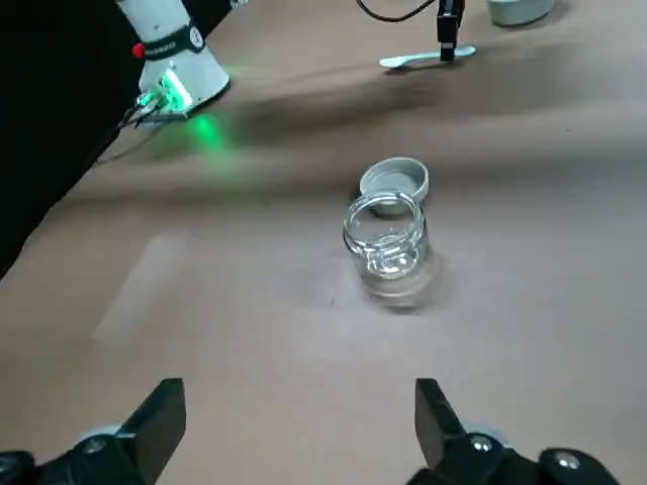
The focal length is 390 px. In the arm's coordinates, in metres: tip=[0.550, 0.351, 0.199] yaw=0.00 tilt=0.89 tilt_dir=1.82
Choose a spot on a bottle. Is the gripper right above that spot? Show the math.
Bottle: at (386, 244)
Spot straight below the gripper: (392, 480)
Error right in the picture ≈ 0.025 m
Error up in the picture ≈ 0.199 m
Picture right, in the arm's axes = (cos(yaw), sin(yaw)) = (cos(0.00), sin(0.00)) = (1.000, 0.000)
Picture up, in the arm's axes = (-sin(yaw), cos(yaw)) = (0.000, 1.000)
Move = error right × picture right + error up × picture up = 0.025 × (1.000, 0.000) + 0.199 × (0.000, 1.000) = (0.025, 0.199) m
New position = tip + move = (0.550, 0.351) + (0.025, 0.199) = (0.575, 0.550) m
Length of the move = √(0.025² + 0.199²) = 0.201 m
Lined up (within 0.02 m)? 0.201 ≥ 0.02, so no
